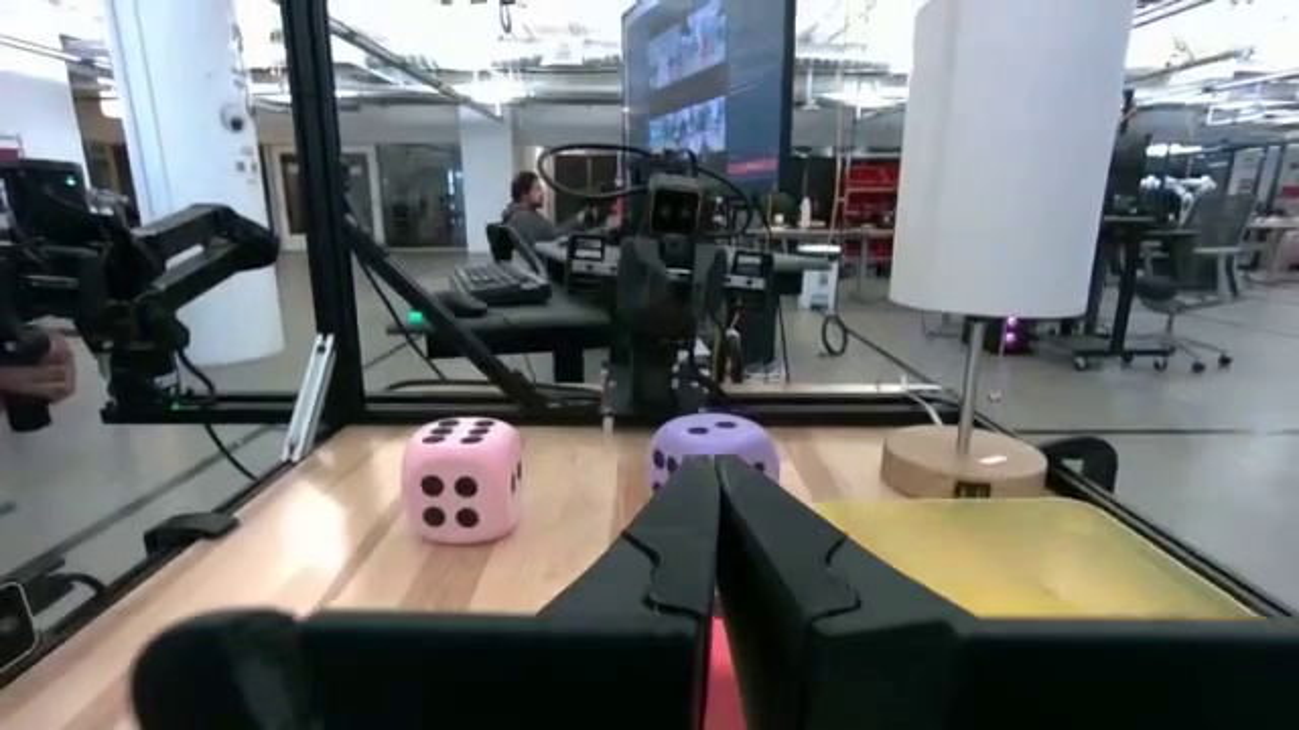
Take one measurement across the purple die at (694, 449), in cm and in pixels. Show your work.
Real size ≈ 9.8 cm
Opposite edges: (650, 454), (773, 443)
Apparent size = √((773 - 650)² + (454 - 443)²) = 123 px
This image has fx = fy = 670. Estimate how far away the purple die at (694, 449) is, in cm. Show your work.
Distance = focal length × real size / apparent size = 670 × 9.8 / 123 = 53.4 cm
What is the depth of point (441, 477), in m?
0.491
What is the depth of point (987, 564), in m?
0.432
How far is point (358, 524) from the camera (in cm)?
53.5
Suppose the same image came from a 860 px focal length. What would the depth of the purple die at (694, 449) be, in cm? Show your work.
Distance = focal length × real size / apparent size = 860 × 9.8 / 123 = 68.5 cm
